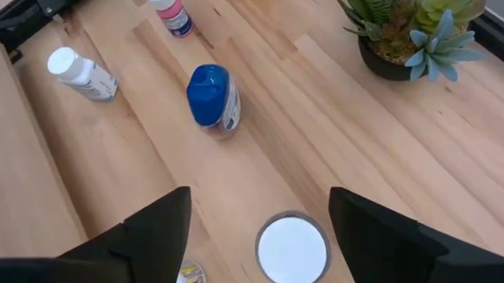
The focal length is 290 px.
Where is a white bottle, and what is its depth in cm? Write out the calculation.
Location: (80, 71)
Endpoints: (74, 89), (92, 59)
Span in the image = sqrt((92 - 74)^2 + (89 - 59)^2) = 35 px
Real span: about 4.6 cm
Distance = focal length * real span / span in the image = 290 * 4.6 / 35 = 38.1 cm
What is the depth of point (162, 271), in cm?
7.7
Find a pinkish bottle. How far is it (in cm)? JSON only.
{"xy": [169, 8], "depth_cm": 37.4}
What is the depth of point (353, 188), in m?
0.32
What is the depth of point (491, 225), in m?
0.28
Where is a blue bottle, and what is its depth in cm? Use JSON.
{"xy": [213, 96], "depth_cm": 28.8}
